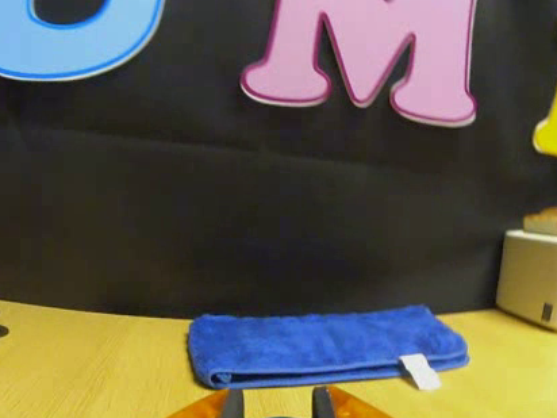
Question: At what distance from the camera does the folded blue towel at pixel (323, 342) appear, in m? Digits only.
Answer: 0.488

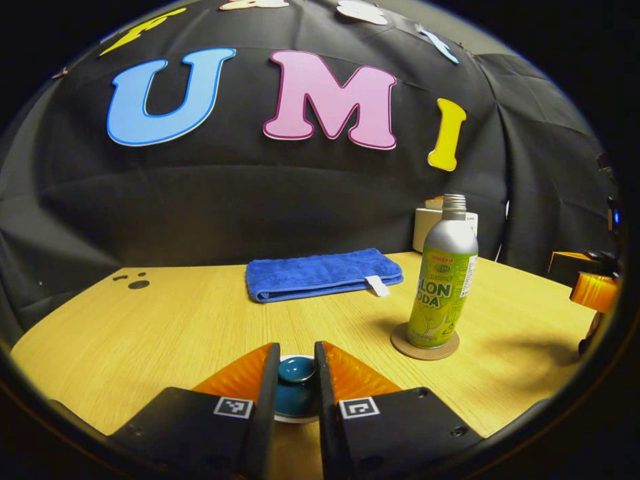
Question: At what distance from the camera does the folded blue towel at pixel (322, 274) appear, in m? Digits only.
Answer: 0.421

